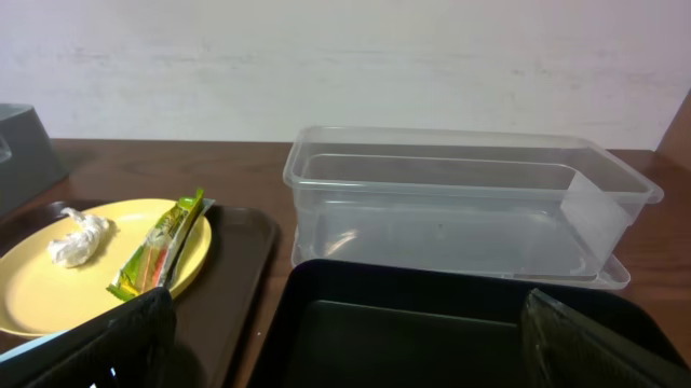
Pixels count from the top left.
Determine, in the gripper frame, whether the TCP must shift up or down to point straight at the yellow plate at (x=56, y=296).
Move the gripper down.

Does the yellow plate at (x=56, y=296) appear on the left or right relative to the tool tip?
Left, no doubt.

